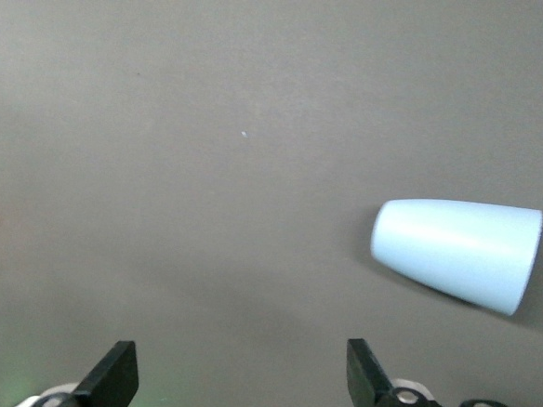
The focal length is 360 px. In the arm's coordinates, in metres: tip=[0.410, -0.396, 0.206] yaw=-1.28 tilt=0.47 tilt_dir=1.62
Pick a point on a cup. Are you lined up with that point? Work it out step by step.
Cup: pixel (457, 251)
Going straight down, the gripper lands at: (351, 293)
Offset right in the image ≈ 0.091 m
Offset up in the image ≈ 0.045 m
Image right, in the arm's axes = (cos(yaw), sin(yaw)) = (cos(-1.28), sin(-1.28)) = (0.287, -0.958)
Image up, in the arm's axes = (-sin(yaw), cos(yaw)) = (0.958, 0.287)
Move = offset right × image right + offset up × image up = 0.091 × (0.287, -0.958) + 0.045 × (0.958, 0.287) = (0.069, -0.074) m
Goal = tip + move = (0.410, -0.396) + (0.069, -0.074) = (0.479, -0.470) m
Distance to move = √(0.069² + (-0.074)²) = 0.101 m
Lined up (within 0.02 m)? 0.101 ≥ 0.02, so no
